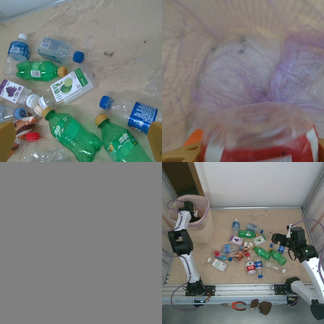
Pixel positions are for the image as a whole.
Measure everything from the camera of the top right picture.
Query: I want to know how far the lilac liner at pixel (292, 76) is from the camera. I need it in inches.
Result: 6.7 inches
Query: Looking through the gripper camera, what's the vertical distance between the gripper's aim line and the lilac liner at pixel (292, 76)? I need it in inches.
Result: up: 0.5 inches
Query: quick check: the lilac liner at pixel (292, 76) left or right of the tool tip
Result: right
